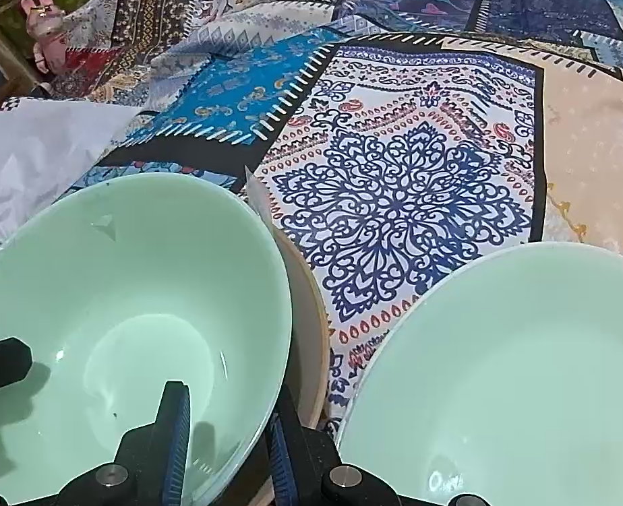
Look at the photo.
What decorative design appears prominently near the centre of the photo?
It is an ornate, dark blue floral medallion on a white background.
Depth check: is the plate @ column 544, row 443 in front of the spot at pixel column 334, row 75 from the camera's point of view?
Yes
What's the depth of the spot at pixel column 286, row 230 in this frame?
Around 222 millimeters
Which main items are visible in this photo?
Two pale green dishes, a patterned cloth, black gripper fingers
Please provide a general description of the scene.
Two pale green dishes rest on a surface covered with a colourful patchwork-style cloth, and the left one is deep like a bowl. Black gripper fingers are positioned at the rim of the left dish, with another dish partly visible beneath it. A pink figure can be seen in the upper left corner.
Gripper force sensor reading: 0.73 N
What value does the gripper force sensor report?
The gripper force sensor reports 0.73 N.
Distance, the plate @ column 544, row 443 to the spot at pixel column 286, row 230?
Around 162 millimeters
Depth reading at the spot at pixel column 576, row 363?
Around 143 millimeters
